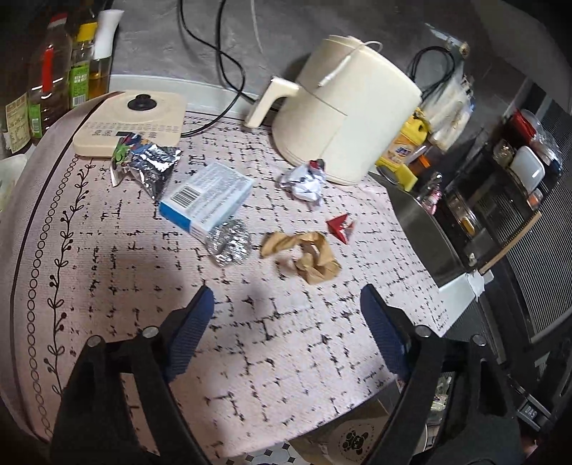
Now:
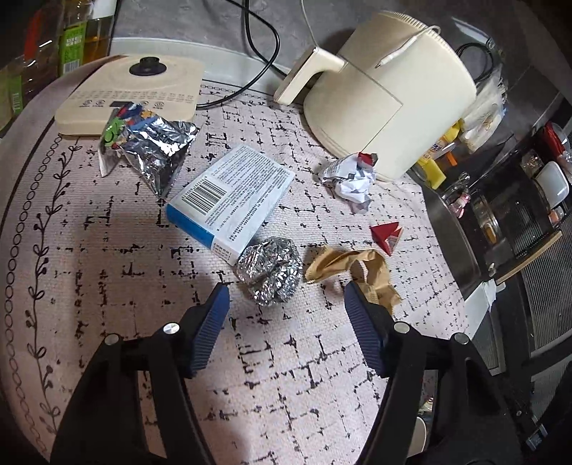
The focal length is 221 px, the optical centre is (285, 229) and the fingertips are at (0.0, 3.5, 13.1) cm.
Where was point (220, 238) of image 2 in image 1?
[194, 222]
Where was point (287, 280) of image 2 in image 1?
[238, 245]
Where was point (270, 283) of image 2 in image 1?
[227, 248]
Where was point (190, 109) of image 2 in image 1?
[175, 137]
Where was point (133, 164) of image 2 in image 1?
[136, 177]
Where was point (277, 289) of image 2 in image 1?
[231, 252]
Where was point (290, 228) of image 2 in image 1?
[251, 221]
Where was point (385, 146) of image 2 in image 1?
[337, 153]
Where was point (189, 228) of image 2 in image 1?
[175, 217]
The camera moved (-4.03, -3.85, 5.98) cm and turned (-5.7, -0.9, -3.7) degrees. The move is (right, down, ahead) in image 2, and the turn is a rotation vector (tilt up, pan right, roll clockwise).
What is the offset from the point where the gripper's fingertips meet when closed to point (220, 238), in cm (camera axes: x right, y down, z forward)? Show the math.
Match in image 1: (194, 222)
Lens distortion: small
Corrected for the turn = (194, 222) rotated by (5.7, 0.9, 3.7) degrees = (199, 194)
Shift in y = 194 - 238 = -44 px
Pixels from centre = 194 - 229 = -35 px
Depth = (focal length * move down - pixels from centre * move ahead) / shift = (221 * (-3.85) - (-35) * 5.98) / (-44) = (-850.85 - (-209.3)) / (-44) = -641.55 / (-44) = 14.6 cm
Right of the camera: about -4.5 cm
Down from the camera: about 0.6 cm
Offset = (right, down, depth) - fingertips = (-4.5, 0.6, 14.6) - (0.0, 3.5, 13.1) = (-4.5, -2.9, 1.5) cm
Is that point where the fingertips would close? no
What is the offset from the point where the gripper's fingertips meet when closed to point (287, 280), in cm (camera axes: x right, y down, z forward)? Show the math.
Match in image 1: (238, 245)
Lens distortion: small
Corrected for the turn = (238, 245) rotated by (5.7, 0.9, 3.7) degrees = (241, 220)
Shift in y = 220 - 280 = -60 px
Pixels from centre = 220 - 229 = -9 px
Depth = (focal length * move down - pixels from centre * move ahead) / shift = (221 * (-3.85) - (-9) * 5.98) / (-60) = (-850.85 - (-53.82)) / (-60) = -797.03 / (-60) = 13.3 cm
Right of the camera = (x - centre x) * depth / focal length = (287 - 285) * 13.3 / 221 = 0.1 cm
Down from the camera = (y - centre y) * depth / focal length = (280 - 229) * 13.3 / 221 = 3.1 cm
Offset = (right, down, depth) - fingertips = (0.1, 3.1, 13.3) - (0.0, 3.5, 13.1) = (0.1, -0.4, 0.2) cm
Is that point where the fingertips would close? yes
